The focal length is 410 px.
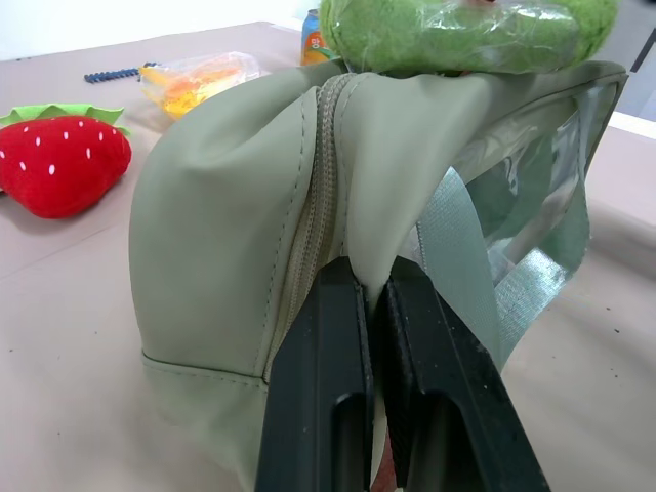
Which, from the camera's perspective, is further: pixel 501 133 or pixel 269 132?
pixel 501 133

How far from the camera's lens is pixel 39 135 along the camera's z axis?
261mm

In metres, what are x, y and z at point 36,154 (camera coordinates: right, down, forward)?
(-0.184, -0.058, 0.253)

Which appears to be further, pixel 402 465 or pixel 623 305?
pixel 623 305

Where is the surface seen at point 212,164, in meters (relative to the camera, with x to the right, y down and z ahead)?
(-0.028, -0.020, 0.101)

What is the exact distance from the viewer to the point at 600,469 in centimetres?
17.5

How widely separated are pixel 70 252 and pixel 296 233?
0.711 ft

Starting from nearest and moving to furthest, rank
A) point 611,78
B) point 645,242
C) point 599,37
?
point 599,37 → point 611,78 → point 645,242

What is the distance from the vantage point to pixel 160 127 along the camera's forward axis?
38.4cm

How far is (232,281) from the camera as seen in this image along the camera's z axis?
0.110m

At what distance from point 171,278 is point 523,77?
0.380 ft

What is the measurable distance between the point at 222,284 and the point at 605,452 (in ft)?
0.626

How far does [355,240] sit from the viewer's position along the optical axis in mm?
88

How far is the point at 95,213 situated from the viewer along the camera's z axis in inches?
11.20

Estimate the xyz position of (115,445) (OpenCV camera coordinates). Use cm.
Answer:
(-9.2, 8.7, 17.3)

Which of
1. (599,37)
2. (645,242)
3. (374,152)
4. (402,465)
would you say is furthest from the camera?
(645,242)

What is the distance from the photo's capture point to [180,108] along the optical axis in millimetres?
358

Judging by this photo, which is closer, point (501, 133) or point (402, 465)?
point (402, 465)

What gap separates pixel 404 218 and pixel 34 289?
23.8 centimetres

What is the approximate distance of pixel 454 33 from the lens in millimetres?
103

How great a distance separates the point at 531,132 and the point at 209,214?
121 mm

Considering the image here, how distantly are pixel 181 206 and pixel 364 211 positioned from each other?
5.0 centimetres

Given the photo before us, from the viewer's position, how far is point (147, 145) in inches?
14.12
